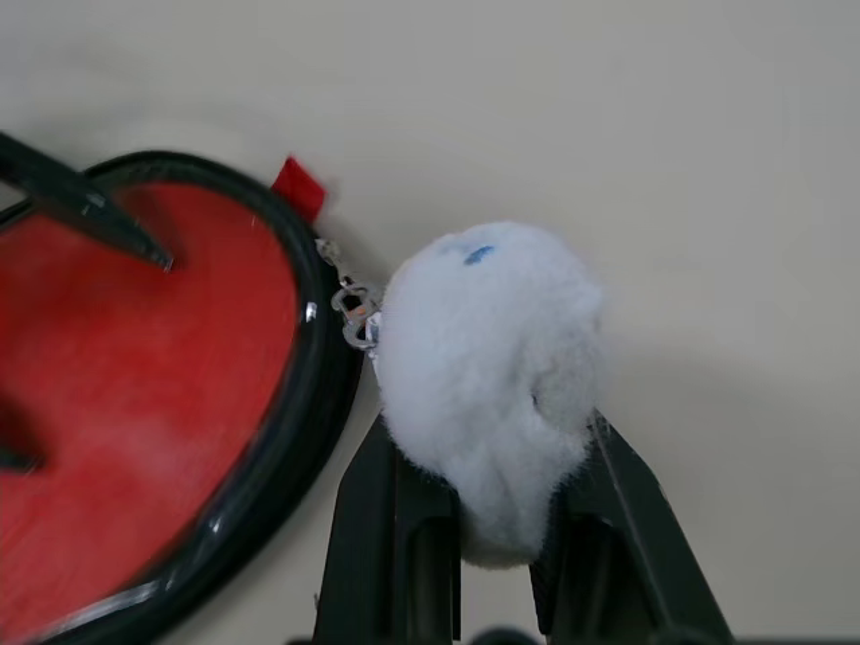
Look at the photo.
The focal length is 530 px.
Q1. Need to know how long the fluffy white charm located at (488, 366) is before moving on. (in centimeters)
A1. I'd guess 4.5 cm.

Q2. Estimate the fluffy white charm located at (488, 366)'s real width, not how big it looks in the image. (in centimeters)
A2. I'd estimate 2.7 cm.

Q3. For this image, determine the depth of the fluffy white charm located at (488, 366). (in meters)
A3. 0.061 m or so.

